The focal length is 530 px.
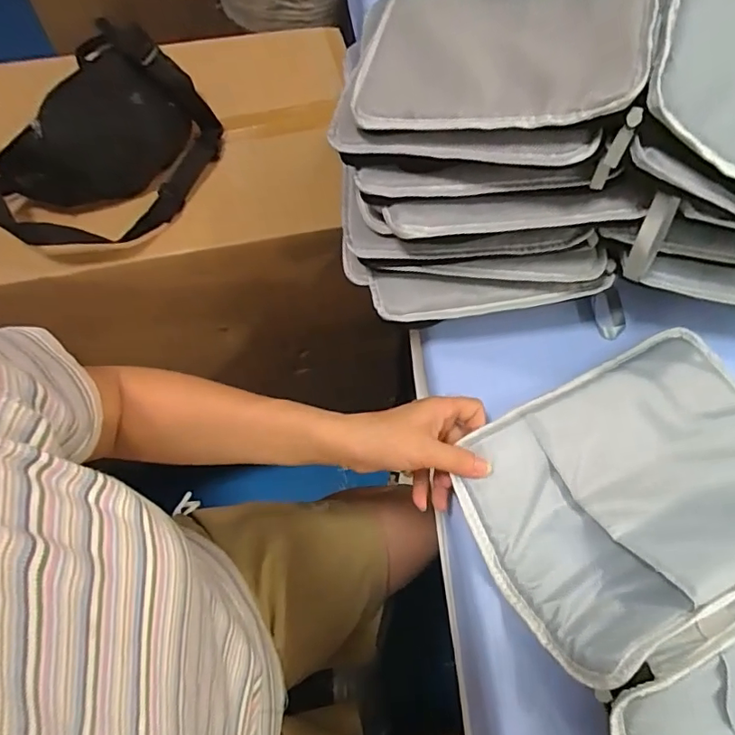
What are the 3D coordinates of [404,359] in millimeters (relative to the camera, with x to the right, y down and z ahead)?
(61, -11, 852)

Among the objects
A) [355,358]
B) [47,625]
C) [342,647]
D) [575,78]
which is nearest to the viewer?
[47,625]

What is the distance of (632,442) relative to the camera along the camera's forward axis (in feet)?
1.424

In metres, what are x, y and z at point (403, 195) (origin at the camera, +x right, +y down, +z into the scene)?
(0.030, -0.138, 0.438)

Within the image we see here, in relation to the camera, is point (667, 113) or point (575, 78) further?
point (575, 78)

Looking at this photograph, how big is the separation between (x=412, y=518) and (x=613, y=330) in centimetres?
30.4

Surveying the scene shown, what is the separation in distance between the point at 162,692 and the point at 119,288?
47.3 centimetres

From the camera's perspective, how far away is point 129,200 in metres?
0.660

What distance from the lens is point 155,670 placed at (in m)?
0.275

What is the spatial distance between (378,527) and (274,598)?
13.9cm

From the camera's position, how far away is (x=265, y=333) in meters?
0.799

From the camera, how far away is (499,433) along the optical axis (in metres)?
0.427

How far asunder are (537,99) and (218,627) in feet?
1.415

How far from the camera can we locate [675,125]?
1.135 feet

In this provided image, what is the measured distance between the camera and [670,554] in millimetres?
360

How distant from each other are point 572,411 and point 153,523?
0.330 metres

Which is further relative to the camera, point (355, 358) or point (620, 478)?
point (355, 358)

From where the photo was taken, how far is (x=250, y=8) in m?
1.113

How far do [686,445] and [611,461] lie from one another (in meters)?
0.069

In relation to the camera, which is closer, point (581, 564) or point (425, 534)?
point (581, 564)

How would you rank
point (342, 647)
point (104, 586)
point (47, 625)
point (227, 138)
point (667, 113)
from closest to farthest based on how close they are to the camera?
1. point (47, 625)
2. point (104, 586)
3. point (667, 113)
4. point (342, 647)
5. point (227, 138)

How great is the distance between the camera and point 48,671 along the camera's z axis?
0.737ft

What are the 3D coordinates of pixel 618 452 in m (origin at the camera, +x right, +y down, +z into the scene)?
(0.209, 0.071, 0.429)
